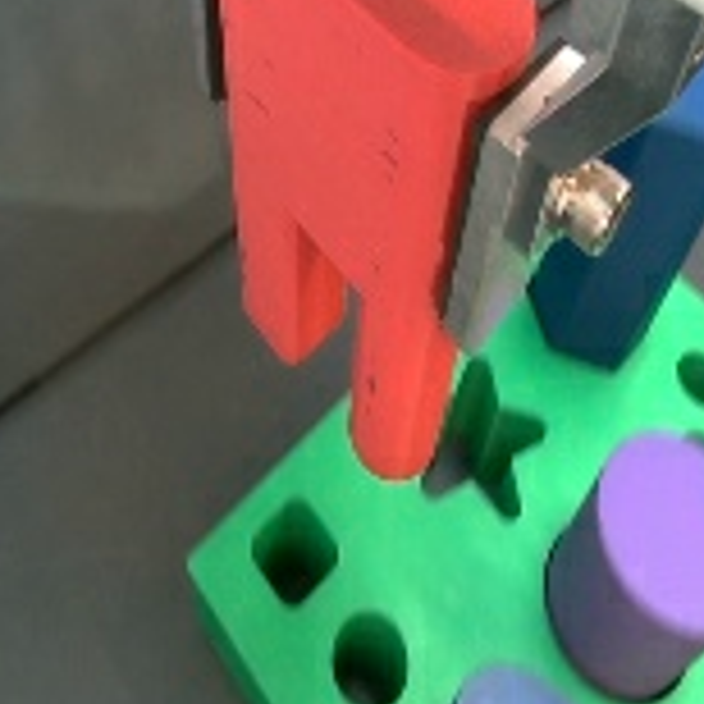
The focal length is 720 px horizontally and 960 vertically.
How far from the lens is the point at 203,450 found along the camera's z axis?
1.094 ft

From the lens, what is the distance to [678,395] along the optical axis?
0.307 metres

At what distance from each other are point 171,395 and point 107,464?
0.128 ft

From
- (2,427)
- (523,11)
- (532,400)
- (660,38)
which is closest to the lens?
(660,38)

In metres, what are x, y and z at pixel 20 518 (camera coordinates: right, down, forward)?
(-0.148, 0.056, 0.310)

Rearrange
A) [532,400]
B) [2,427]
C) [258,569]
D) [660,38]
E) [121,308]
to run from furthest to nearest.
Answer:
[121,308] → [2,427] → [532,400] → [258,569] → [660,38]

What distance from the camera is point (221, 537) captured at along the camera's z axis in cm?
26.4

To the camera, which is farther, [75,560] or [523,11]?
[75,560]

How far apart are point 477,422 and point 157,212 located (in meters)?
0.176

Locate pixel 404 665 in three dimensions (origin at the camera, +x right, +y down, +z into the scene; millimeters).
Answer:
(18, 83, 259)

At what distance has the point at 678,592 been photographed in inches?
8.51

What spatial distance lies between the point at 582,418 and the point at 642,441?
0.200 feet

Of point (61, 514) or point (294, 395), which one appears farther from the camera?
point (294, 395)

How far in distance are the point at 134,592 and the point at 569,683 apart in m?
0.174

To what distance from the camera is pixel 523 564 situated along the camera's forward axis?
0.883ft

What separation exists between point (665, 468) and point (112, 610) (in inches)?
8.52

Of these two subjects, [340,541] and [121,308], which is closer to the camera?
[340,541]

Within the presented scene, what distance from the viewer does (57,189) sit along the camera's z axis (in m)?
0.330

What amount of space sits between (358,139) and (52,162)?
24.4 cm

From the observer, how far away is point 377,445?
19.3cm

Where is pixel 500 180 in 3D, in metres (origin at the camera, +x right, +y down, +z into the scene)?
(0.023, -0.021, 0.115)

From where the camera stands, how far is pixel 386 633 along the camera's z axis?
0.264 meters

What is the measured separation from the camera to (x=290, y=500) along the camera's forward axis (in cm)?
27.3
